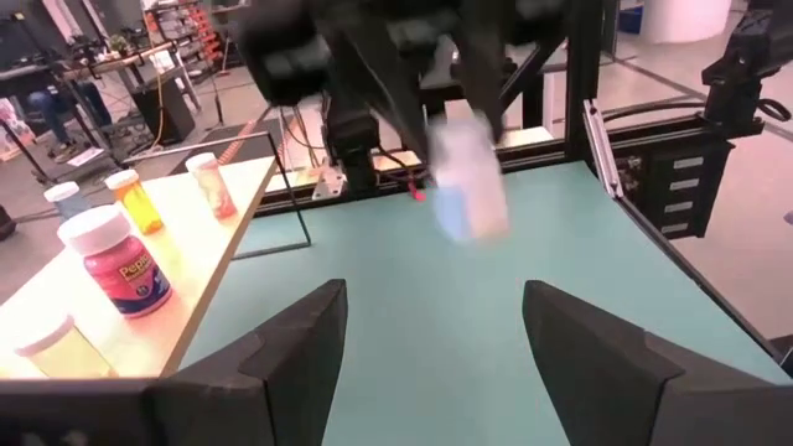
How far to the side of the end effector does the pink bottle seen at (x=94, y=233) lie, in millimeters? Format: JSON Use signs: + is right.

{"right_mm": -211}

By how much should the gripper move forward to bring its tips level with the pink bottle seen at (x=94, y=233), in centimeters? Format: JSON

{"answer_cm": 14.7}

